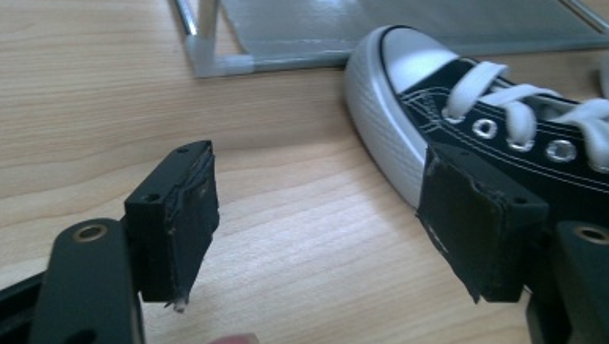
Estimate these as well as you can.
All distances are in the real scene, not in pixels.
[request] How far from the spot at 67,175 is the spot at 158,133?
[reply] 44 millimetres
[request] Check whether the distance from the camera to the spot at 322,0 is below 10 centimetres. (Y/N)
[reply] N
